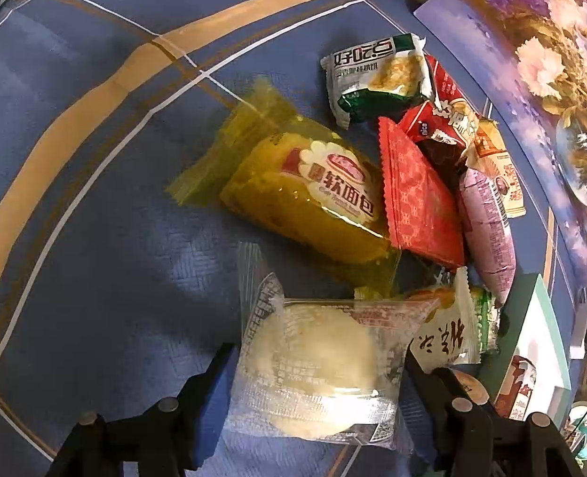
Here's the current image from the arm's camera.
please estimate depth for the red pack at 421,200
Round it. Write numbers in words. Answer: thirteen centimetres
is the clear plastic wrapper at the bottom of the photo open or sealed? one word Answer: sealed
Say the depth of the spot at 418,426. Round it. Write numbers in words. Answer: seven centimetres
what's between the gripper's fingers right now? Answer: a round, pale tan item in a clear plastic wrapper is between the fingers.
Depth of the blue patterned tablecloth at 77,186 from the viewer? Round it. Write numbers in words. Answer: eleven centimetres
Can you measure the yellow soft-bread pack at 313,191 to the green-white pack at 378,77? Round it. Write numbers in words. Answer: nine centimetres
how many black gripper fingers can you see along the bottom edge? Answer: two
